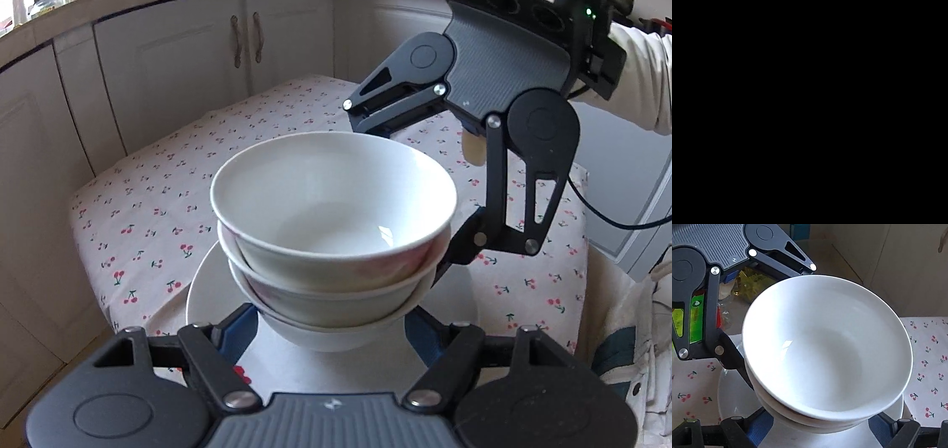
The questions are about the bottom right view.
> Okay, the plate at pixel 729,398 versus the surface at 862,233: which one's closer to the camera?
the plate at pixel 729,398
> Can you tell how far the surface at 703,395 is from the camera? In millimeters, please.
212 millimeters
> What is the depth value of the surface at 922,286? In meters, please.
0.748 meters
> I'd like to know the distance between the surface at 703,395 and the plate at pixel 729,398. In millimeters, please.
60 millimeters
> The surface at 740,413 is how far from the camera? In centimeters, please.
18.0 centimeters
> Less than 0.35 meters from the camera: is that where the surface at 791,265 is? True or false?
true
